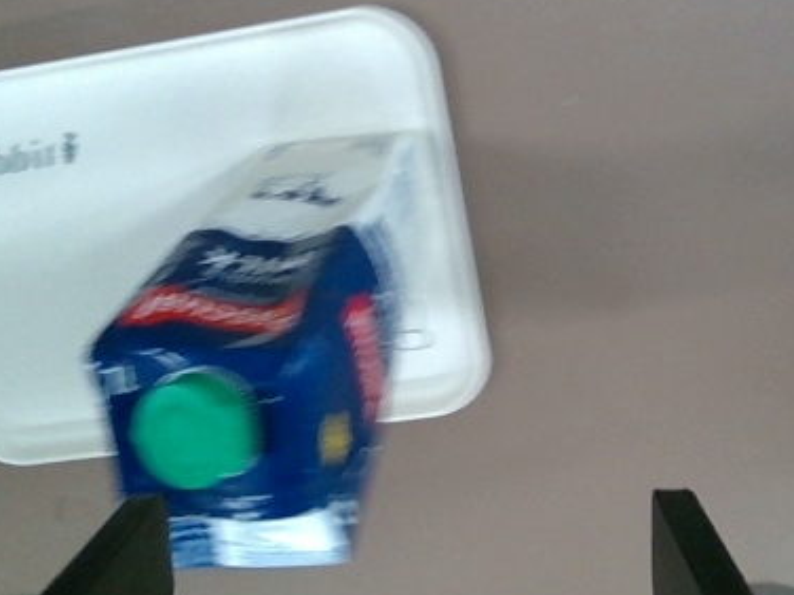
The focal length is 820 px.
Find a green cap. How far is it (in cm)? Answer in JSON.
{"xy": [195, 425], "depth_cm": 21.3}
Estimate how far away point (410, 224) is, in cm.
38.8
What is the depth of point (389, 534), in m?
0.483
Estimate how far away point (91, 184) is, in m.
0.411
